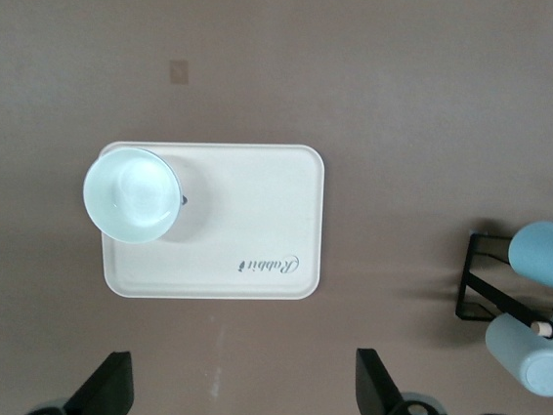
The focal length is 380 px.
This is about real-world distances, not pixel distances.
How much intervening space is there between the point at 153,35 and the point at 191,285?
0.34 metres

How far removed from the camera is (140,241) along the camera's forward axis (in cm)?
47.9

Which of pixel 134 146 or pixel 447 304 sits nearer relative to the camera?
pixel 134 146

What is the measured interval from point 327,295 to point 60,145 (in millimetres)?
433

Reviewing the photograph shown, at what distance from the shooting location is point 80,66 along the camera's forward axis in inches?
19.51

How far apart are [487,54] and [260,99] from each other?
12.26 inches

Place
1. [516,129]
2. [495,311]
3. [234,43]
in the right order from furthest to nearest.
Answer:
[495,311] → [516,129] → [234,43]

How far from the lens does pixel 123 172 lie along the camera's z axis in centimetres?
49.9

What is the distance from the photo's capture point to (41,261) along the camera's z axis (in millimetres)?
536

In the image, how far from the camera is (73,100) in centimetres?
50.2

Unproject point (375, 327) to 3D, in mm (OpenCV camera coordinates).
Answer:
(150, 183, 574)

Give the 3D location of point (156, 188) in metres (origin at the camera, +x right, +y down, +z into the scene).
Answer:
(-0.162, -0.025, 0.510)

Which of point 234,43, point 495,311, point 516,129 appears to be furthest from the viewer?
point 495,311

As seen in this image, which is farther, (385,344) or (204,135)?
(385,344)

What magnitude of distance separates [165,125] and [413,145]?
34.3 cm

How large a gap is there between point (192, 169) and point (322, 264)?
230 millimetres

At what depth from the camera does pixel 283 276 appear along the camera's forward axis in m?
0.55

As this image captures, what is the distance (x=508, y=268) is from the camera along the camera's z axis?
1.852 ft

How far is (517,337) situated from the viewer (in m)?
0.44

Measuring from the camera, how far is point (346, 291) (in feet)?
1.84

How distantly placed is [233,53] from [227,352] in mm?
430

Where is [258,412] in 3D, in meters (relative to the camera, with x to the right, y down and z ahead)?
(-0.029, 0.324, 0.588)
